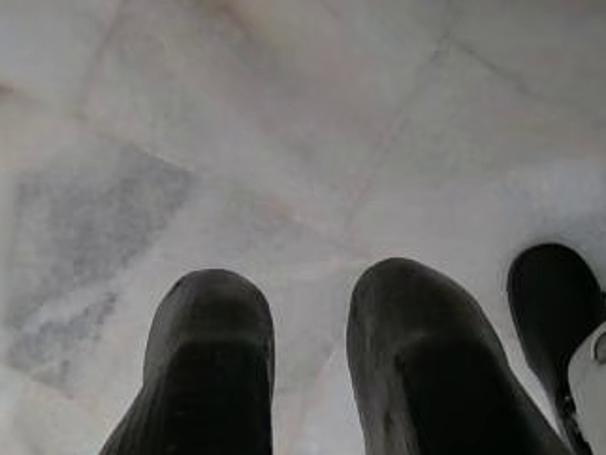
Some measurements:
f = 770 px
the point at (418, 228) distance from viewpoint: 66.4 centimeters
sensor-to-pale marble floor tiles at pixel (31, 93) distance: 73.8 centimeters
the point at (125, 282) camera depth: 72.0 centimeters
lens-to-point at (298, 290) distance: 68.4 centimeters
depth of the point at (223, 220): 69.7 centimeters
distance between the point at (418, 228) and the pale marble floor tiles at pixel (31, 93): 39.3 centimeters
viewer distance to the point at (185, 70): 70.4 centimeters
